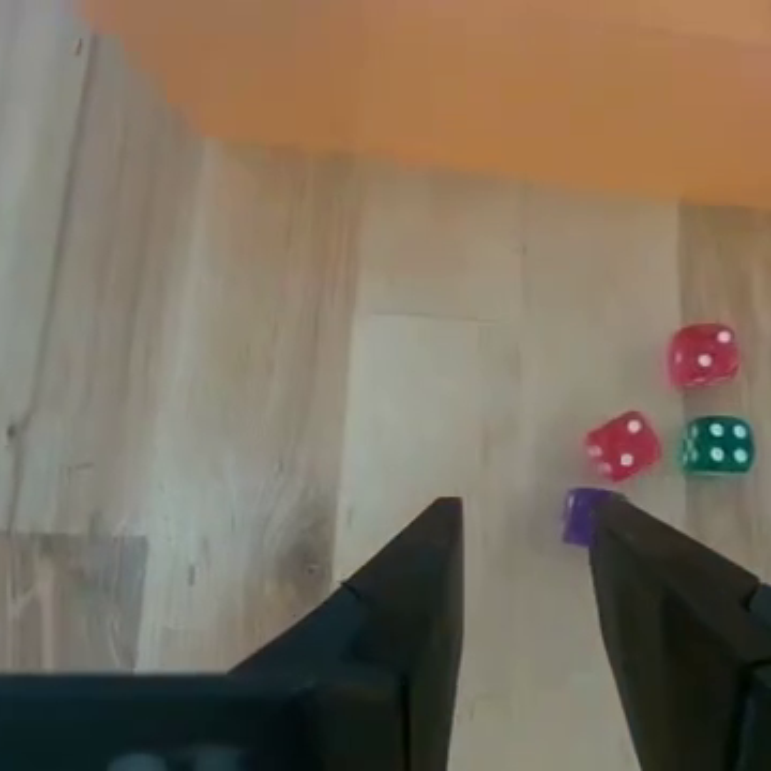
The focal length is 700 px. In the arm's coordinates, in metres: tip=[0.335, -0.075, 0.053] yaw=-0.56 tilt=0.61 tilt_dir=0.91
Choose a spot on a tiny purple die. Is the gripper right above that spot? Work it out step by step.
Tiny purple die: at (575, 512)
Spot straight below the gripper: (497, 536)
Error right in the image ~ 0.018 m
Error up in the image ~ 0.005 m
Image right, in the arm's axes = (cos(yaw), sin(yaw)) = (cos(-0.56), sin(-0.56)) = (0.847, -0.531)
Image up, in the arm's axes = (-sin(yaw), cos(yaw)) = (0.531, 0.847)
Move = error right * image right + error up * image up = 0.018 * (0.847, -0.531) + 0.005 * (0.531, 0.847) = (0.018, -0.005) m
Target = tip + move = (0.335, -0.075) + (0.018, -0.005) = (0.353, -0.080) m
Distance to move = sqrt(0.018**2 + (-0.005)**2) = 0.019 m
Lined up (within 0.02 m)? 0.019 < 0.02, so yes
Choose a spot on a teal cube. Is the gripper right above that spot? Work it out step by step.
Teal cube: at (716, 442)
Spot straight below the gripper: (497, 536)
Error right in the image ~ 0.052 m
Error up in the image ~ 0.022 m
Image right, in the arm's axes = (cos(yaw), sin(yaw)) = (cos(-0.56), sin(-0.56)) = (0.847, -0.531)
Image up, in the arm's axes = (-sin(yaw), cos(yaw)) = (0.531, 0.847)
Move = error right * image right + error up * image up = 0.052 * (0.847, -0.531) + 0.022 * (0.531, 0.847) = (0.056, -0.009) m
Target = tip + move = (0.335, -0.075) + (0.056, -0.009) = (0.391, -0.084) m
Distance to move = sqrt(0.056**2 + (-0.009)**2) = 0.057 m
Lined up (within 0.02 m)? 0.057 >= 0.02, so no
